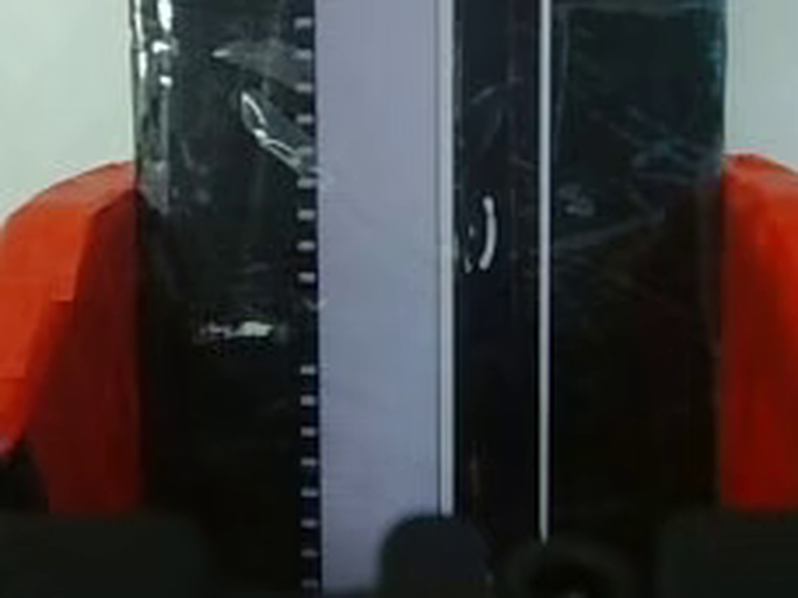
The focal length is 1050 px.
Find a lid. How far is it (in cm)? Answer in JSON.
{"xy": [425, 1], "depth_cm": 10.6}
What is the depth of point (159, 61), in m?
0.108
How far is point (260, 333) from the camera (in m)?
0.109
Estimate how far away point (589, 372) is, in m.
0.109
